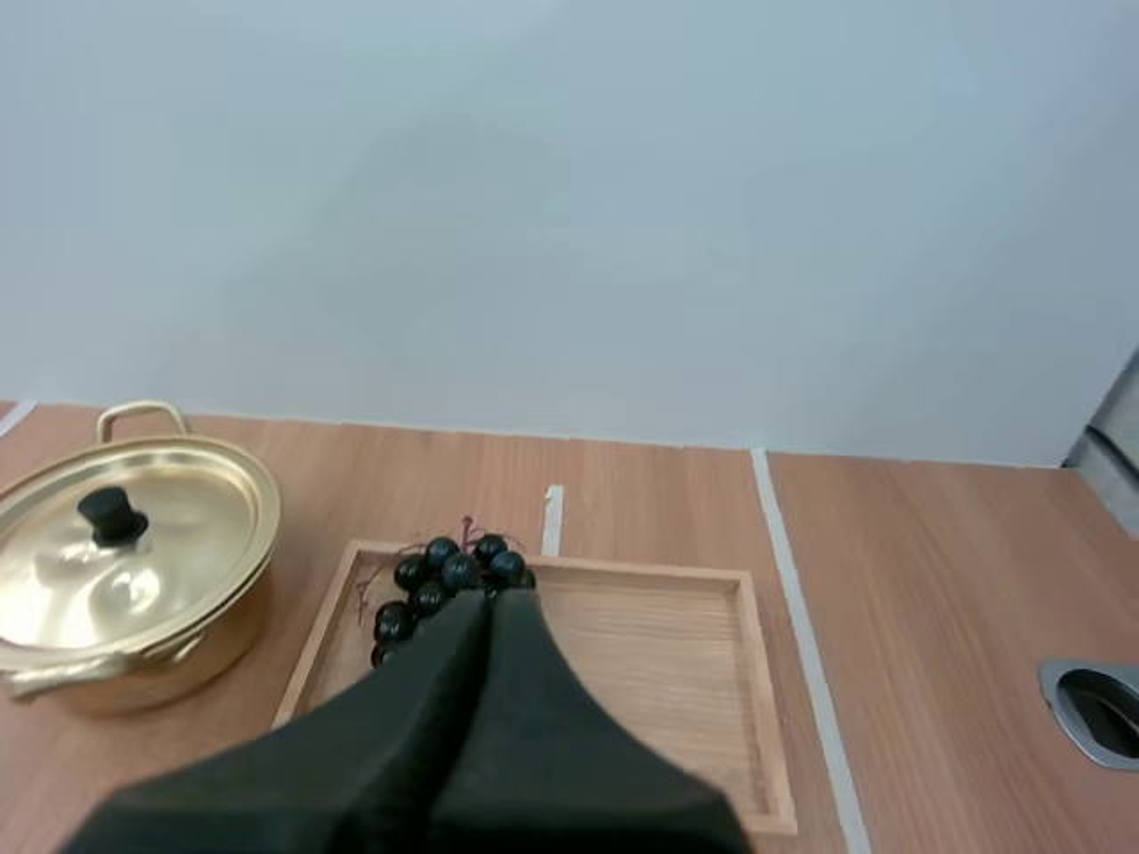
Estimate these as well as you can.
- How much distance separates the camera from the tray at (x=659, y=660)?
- 40.4cm
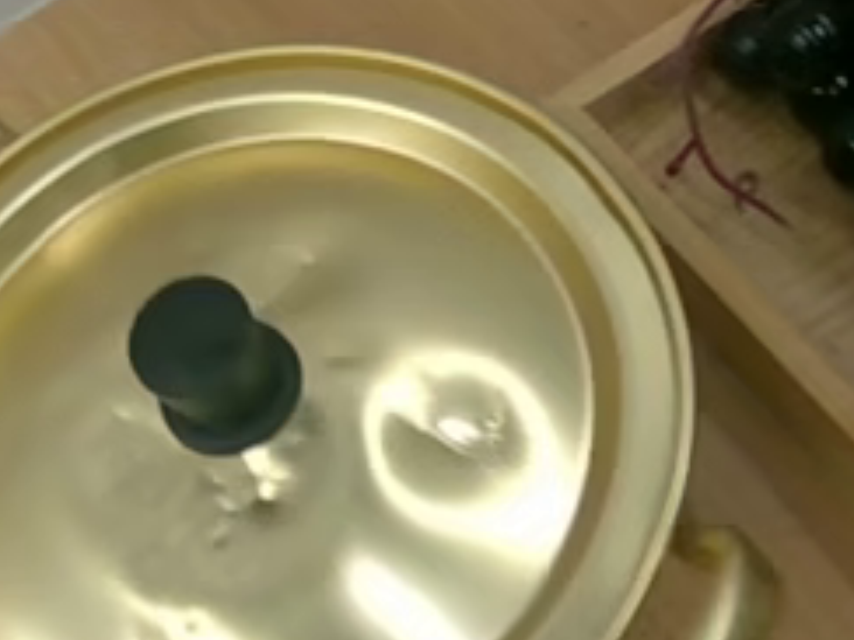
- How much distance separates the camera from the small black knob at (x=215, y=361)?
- 23.4cm
